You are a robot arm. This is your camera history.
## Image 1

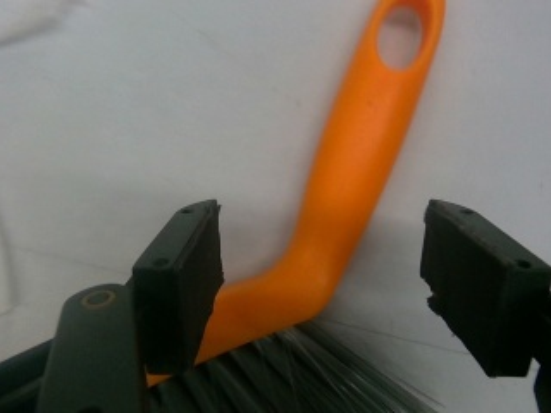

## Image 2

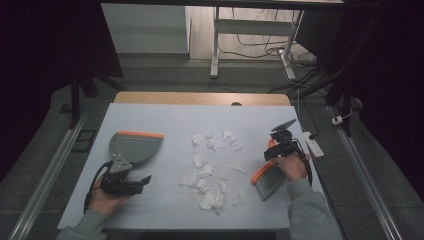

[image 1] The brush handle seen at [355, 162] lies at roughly 111 millimeters from the camera.
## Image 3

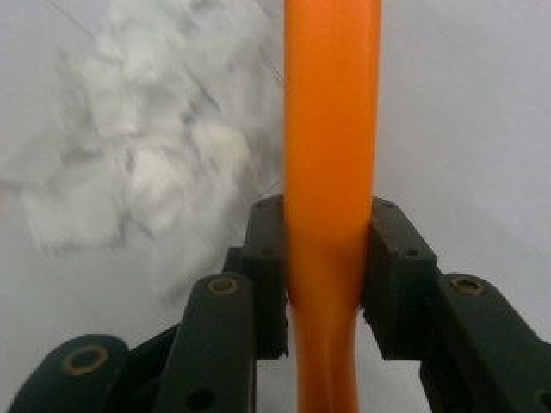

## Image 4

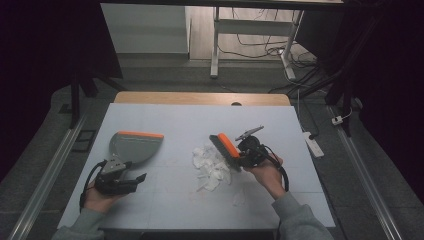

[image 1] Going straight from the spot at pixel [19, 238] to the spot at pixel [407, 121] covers 135 millimeters.
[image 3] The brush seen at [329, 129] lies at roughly 84 millimeters from the camera.
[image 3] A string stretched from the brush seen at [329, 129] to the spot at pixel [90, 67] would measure 156 millimeters.
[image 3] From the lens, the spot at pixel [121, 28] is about 186 millimeters away.
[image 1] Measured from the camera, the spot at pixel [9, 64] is 130 millimeters away.
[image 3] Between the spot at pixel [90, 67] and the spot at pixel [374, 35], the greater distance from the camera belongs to the spot at pixel [90, 67].
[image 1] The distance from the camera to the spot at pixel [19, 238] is 131 millimeters.
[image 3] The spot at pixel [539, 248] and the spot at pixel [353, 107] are 122 millimeters apart.
